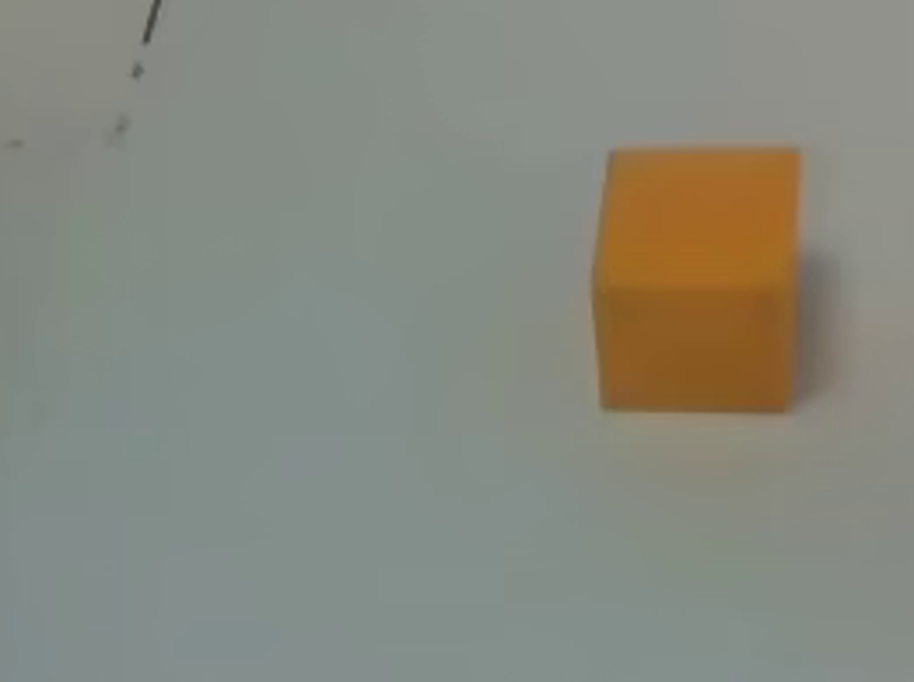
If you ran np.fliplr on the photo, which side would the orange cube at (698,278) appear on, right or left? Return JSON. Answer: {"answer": "left"}
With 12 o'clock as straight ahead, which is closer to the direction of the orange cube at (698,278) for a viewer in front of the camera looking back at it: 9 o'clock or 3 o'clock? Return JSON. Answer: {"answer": "9 o'clock"}
